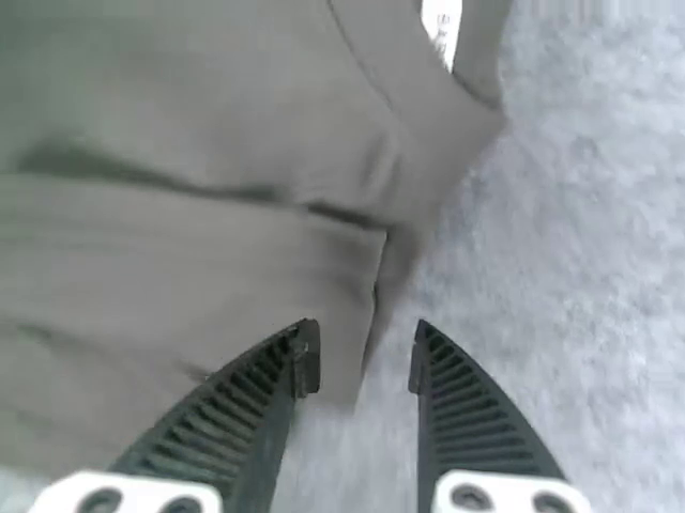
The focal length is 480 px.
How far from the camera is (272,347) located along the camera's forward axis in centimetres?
11.6

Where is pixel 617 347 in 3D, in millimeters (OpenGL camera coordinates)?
(98, -34, -182)

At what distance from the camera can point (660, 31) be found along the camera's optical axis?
6.38 inches

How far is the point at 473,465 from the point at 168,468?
0.165 ft

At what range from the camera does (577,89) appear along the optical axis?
16.2 centimetres

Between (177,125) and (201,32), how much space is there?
0.03m

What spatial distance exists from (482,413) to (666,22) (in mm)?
151

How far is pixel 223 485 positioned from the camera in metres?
0.08

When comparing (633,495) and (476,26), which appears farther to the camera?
(633,495)

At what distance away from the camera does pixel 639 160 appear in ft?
0.56

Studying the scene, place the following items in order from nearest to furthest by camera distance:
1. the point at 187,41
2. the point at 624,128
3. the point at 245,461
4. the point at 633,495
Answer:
the point at 245,461 < the point at 187,41 < the point at 624,128 < the point at 633,495

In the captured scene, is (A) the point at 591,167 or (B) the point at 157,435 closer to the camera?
(B) the point at 157,435

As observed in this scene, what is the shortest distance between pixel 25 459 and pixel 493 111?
0.19 metres

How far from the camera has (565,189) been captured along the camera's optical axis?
0.17 m

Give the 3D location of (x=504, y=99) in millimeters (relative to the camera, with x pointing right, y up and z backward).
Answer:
(49, 52, -159)

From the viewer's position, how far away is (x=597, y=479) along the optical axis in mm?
192

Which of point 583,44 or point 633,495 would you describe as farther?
point 633,495

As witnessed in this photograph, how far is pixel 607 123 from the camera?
16.5cm

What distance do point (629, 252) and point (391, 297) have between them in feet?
0.29

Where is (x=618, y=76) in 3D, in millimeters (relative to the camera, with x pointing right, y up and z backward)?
(88, 61, -163)

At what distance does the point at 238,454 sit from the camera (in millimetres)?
84

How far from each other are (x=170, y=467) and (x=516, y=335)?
131 mm

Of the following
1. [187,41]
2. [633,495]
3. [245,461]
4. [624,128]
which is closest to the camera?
[245,461]
